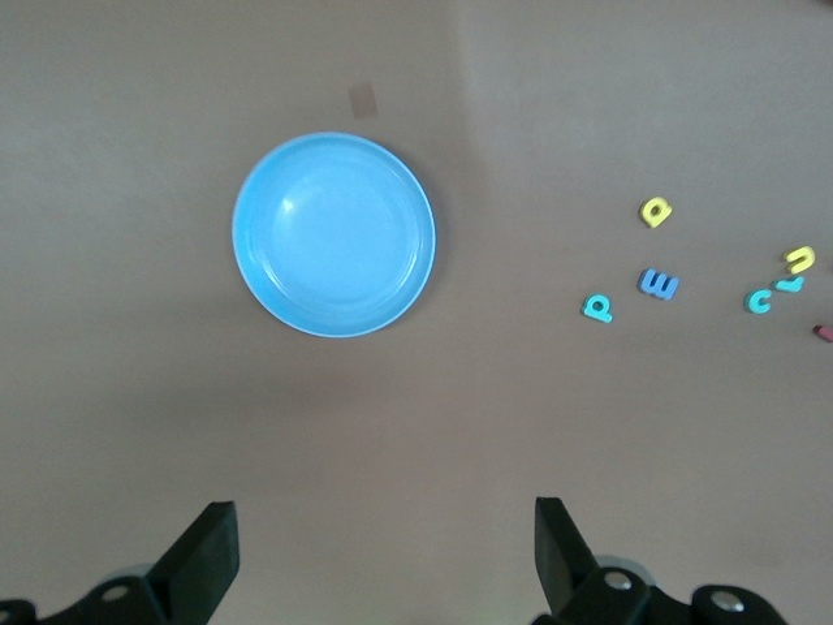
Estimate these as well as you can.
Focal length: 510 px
**Question:** Tell me the end-effector-frame translation to the blue plate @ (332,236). Give it in mm. Digits only. Count left and up and forward as positive.
**Answer:** [+79, +114, +357]

